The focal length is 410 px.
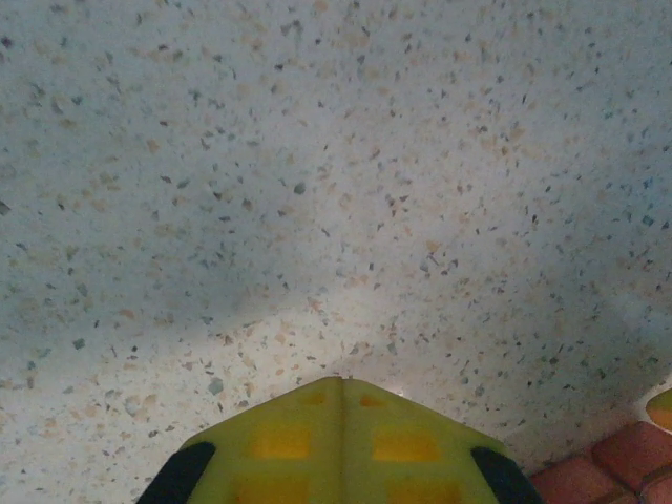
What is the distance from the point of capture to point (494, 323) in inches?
5.32

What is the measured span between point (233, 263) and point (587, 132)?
0.395 ft

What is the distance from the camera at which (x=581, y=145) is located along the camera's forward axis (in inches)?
5.23

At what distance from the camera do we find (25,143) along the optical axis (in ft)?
0.339

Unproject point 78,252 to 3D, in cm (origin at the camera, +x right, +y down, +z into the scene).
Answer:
(-6.9, 0.0, 10.9)

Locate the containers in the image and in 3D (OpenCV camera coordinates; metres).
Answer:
(631, 462), at (0.100, 0.071, 0.136)

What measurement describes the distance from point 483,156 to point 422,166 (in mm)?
20

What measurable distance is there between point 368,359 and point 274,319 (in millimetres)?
32

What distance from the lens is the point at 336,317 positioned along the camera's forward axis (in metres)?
0.125

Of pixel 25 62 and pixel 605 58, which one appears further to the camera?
pixel 605 58

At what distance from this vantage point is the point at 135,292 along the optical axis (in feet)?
0.370

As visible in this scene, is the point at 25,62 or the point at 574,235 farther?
the point at 574,235

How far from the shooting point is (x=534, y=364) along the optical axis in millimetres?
140

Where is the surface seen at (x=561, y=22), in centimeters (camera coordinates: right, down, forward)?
(7.0, -7.1, 12.6)

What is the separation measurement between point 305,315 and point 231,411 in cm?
3.6

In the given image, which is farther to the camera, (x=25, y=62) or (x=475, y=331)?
(x=475, y=331)

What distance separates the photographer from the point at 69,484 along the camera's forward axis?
116mm

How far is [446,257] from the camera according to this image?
0.129 m
